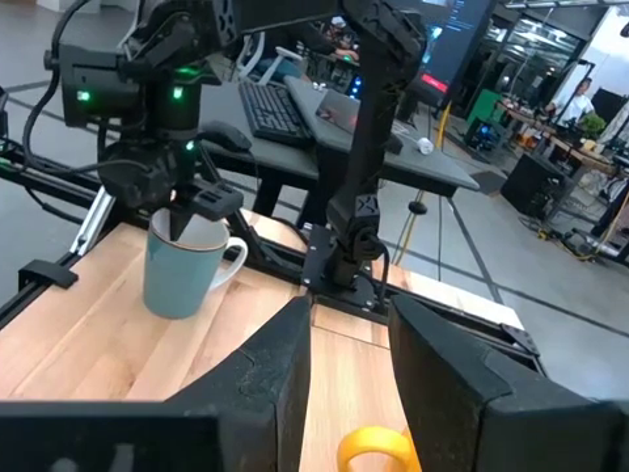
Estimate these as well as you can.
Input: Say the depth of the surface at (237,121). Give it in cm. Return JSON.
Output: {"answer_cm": 108.6}
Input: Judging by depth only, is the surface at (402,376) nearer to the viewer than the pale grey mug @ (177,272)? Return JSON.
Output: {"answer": true}
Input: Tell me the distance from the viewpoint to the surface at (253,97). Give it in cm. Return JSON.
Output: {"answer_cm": 124.9}
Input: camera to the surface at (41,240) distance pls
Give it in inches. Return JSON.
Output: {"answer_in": 72.2}
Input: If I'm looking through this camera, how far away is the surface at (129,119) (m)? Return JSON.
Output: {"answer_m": 0.421}
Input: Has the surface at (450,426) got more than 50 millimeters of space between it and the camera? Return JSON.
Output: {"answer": true}
